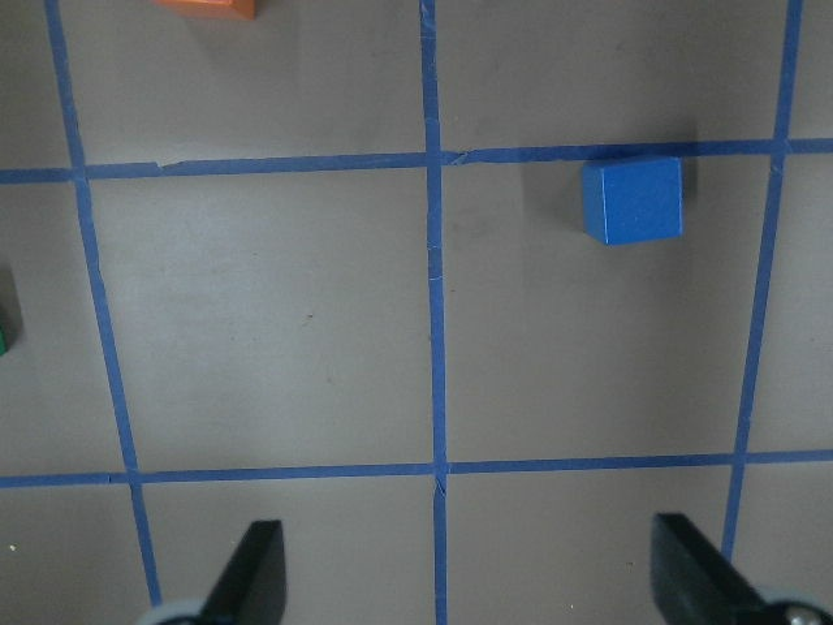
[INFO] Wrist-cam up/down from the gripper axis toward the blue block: Up.
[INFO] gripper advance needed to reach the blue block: 22.3 centimeters.
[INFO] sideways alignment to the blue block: Right: 12.0 centimeters.
